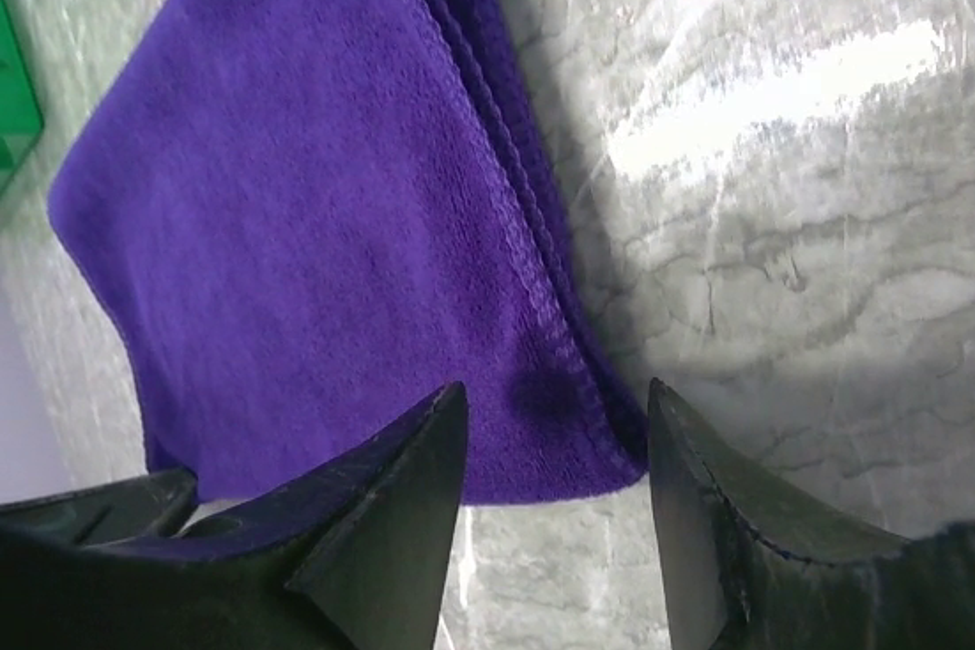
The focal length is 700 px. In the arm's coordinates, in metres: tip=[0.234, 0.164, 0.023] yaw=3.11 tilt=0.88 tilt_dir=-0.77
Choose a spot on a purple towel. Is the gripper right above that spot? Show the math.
Purple towel: pixel (308, 213)
Spot straight below the gripper: (561, 399)
Gap right in the picture: about -0.098 m
Gap up in the picture: about 0.029 m
Picture right, in the arm's axes = (cos(yaw), sin(yaw)) = (cos(3.11), sin(3.11)) = (-1.000, 0.032)
Picture up, in the arm's axes = (-sin(yaw), cos(yaw)) = (-0.032, -1.000)
Move = gap right * picture right + gap up * picture up = -0.098 * (-1.000, 0.032) + 0.029 * (-0.032, -1.000) = (0.097, -0.032) m
New position = tip + move = (0.234, 0.164) + (0.097, -0.032) = (0.331, 0.132) m
Distance to move = sqrt(0.097^2 + (-0.032)^2) = 0.102 m
Lined up (within 0.02 m)? 0.102 >= 0.02, so no
